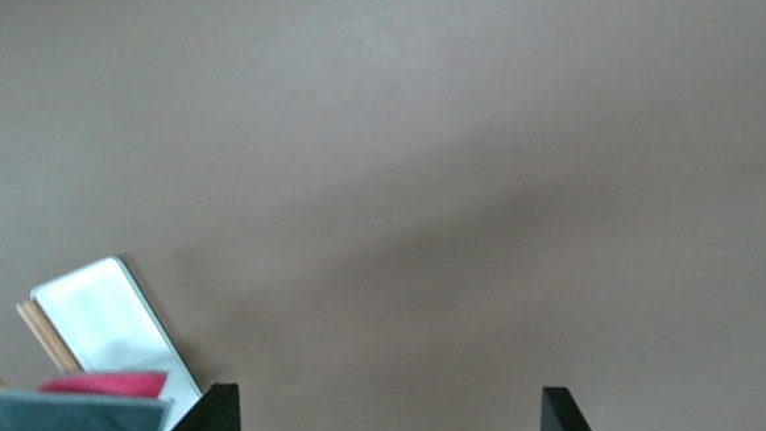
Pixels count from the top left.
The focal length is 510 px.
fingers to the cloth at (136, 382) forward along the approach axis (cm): 30.3
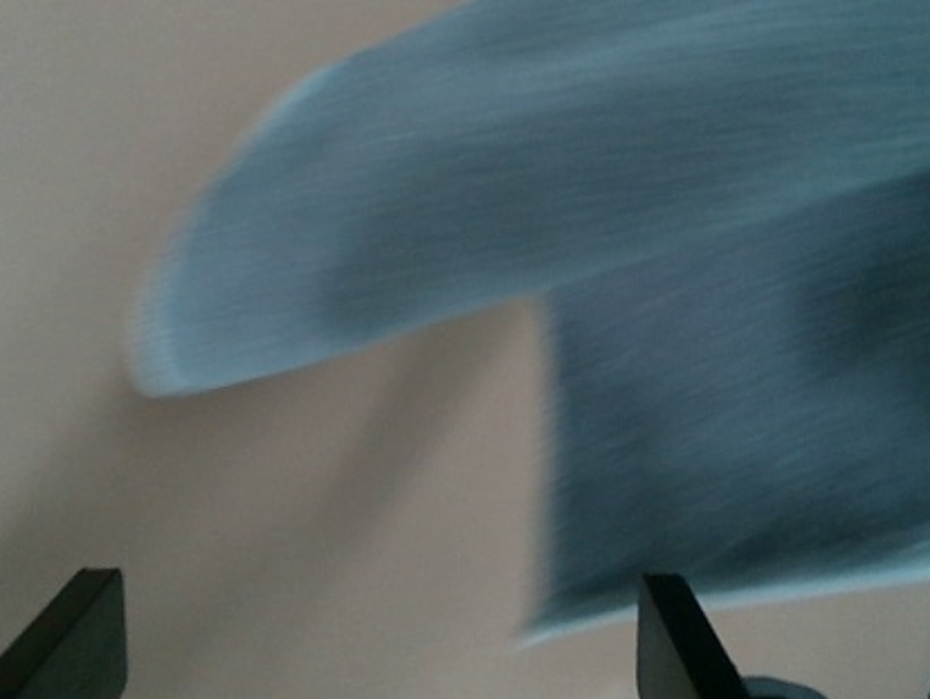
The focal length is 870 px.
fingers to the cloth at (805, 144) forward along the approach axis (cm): 9.2
